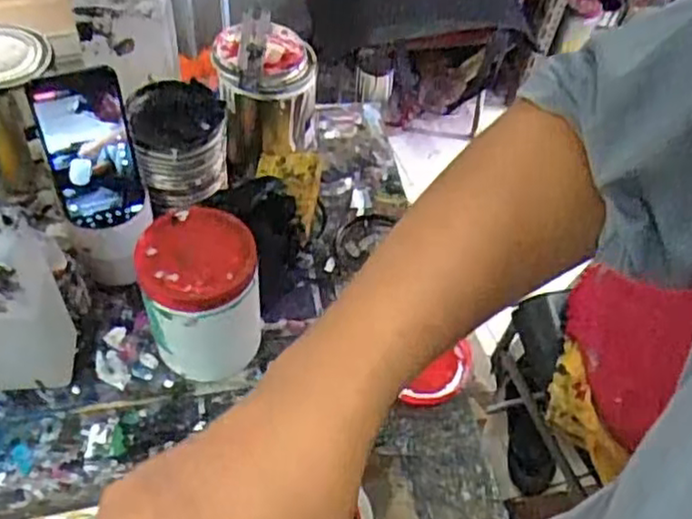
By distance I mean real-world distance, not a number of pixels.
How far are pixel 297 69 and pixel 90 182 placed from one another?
0.825 ft

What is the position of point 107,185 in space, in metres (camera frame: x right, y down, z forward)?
(-0.231, -0.072, 0.674)

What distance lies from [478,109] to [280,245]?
5.230 ft

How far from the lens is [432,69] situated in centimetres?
214.6

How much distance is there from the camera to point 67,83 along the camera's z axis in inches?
23.66

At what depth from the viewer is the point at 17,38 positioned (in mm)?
717

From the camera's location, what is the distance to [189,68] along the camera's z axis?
85.37 inches

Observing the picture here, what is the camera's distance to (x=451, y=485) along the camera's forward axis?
0.650 meters

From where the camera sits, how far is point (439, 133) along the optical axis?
217.6 cm

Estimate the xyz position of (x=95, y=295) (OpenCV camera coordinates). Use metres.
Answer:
(-0.259, 0.037, 0.720)

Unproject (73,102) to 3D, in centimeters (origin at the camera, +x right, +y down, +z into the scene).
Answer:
(-24.0, -13.9, 61.2)

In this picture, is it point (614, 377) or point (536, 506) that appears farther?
point (536, 506)

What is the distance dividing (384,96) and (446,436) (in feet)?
5.521

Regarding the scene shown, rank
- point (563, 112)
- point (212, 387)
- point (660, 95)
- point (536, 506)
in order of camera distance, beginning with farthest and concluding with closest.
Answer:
1. point (536, 506)
2. point (212, 387)
3. point (563, 112)
4. point (660, 95)

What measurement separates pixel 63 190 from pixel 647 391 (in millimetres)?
734

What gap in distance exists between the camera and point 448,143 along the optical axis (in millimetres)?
2182

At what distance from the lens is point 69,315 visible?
65.8cm

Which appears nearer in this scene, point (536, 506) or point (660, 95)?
point (660, 95)

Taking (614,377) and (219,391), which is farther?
(614,377)

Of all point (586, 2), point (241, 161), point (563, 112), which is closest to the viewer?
point (563, 112)

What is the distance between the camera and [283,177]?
79.3 centimetres

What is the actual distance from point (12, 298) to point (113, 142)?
0.599 feet

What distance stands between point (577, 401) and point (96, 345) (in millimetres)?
604
